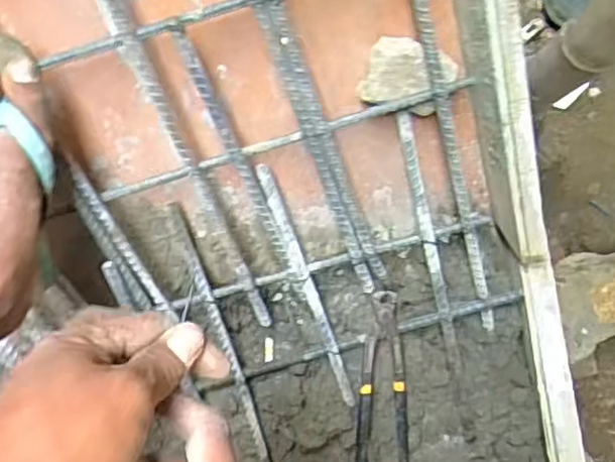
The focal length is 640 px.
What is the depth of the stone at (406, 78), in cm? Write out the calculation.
Endpoints: (371, 48), (457, 79)
Real span ≈ 9.1 cm
Apparent span = sqrt((457 - 371)^2 + (79 - 48)^2) = 91 px
Depth = focal length * real span / apparent span = 640 * 9.1 / 91 = 64.0 cm
